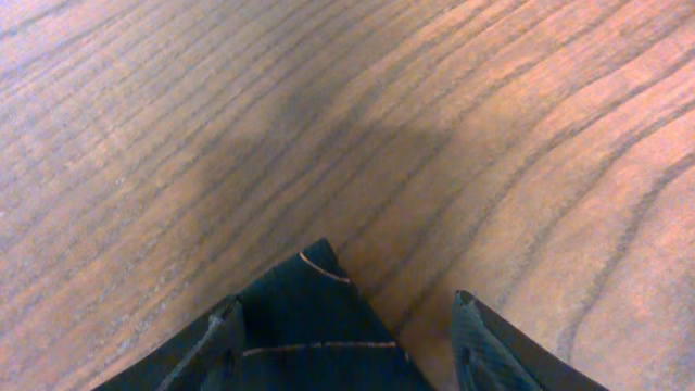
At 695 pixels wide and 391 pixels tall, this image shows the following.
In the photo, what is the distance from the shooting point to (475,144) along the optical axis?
106 mm

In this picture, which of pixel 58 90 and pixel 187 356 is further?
pixel 58 90

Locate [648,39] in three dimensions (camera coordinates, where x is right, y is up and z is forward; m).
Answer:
(0.094, 0.048, 0.108)

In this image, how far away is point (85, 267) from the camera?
0.349 ft

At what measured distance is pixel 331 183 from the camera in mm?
106

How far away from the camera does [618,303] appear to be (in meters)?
0.096

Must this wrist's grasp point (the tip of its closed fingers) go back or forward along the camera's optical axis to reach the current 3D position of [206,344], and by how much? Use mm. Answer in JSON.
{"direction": "back", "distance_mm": 23}

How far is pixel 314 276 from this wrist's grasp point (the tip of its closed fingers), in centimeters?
1.5

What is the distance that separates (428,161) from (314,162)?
34 millimetres

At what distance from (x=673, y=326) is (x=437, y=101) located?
8.9 centimetres

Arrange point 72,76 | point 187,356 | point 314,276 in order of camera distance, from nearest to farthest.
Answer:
1. point 187,356
2. point 314,276
3. point 72,76

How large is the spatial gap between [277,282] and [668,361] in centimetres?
10.6

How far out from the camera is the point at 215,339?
76mm

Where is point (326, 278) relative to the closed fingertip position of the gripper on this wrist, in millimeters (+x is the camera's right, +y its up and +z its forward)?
(-5, 12, 2)

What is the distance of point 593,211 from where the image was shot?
10.0cm

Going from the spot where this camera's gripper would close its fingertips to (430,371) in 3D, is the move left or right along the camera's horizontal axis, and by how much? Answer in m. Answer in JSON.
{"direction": "right", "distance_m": 0.023}

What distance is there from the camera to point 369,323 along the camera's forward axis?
0.094m

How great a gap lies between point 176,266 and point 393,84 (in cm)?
8.7

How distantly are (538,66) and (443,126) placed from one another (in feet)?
0.116

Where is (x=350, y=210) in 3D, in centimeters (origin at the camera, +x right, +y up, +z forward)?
(0.2, -0.5, 10.5)

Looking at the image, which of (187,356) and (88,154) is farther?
(88,154)

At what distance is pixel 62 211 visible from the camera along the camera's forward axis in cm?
11.0

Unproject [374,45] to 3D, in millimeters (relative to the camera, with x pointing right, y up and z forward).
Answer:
(10, 48, 114)

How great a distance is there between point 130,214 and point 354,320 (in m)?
0.076

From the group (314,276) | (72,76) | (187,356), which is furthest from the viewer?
(72,76)

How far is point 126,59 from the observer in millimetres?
118
